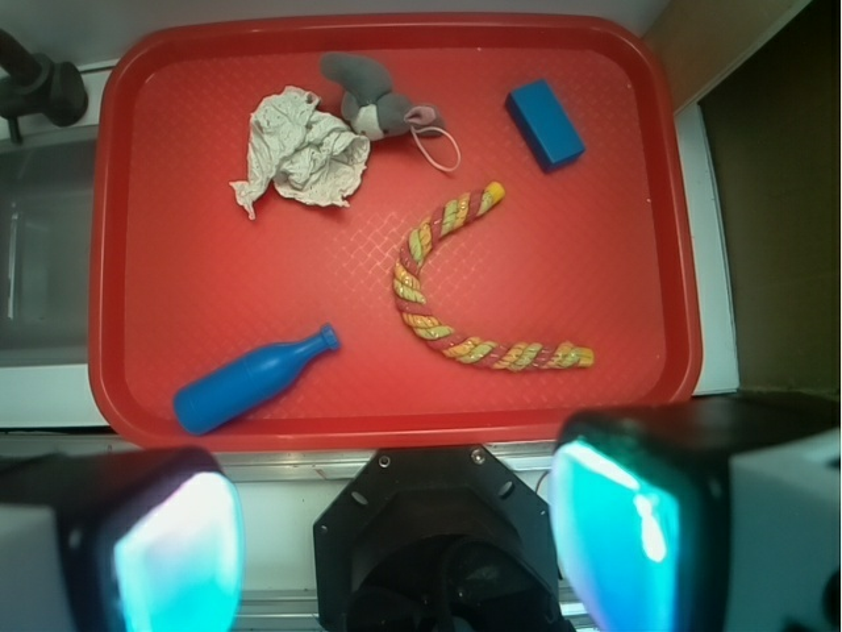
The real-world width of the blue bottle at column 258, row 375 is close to 3.1 centimeters.
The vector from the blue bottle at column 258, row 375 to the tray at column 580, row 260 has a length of 23.3 centimeters.
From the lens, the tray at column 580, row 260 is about 30.7 centimeters away.
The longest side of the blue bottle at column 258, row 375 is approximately 10.8 centimeters.
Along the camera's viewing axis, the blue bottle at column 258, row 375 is 26.1 centimeters out.
